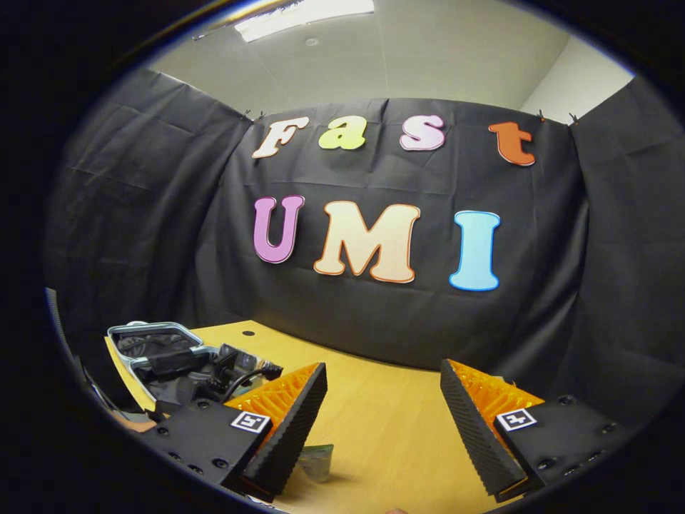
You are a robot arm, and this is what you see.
> Tell me whether pixel (x=523, y=320) is closer to the camera than pixel (x=296, y=178). True or false?
true
> What distance separates pixel (x=466, y=276) from the camera?
66.4 centimetres
> Taking 100 centimetres as the threshold, is pixel (x=549, y=265) beyond it from the camera? True or false?
false
> For this image, determine the depth of pixel (x=363, y=333).
76.6 centimetres
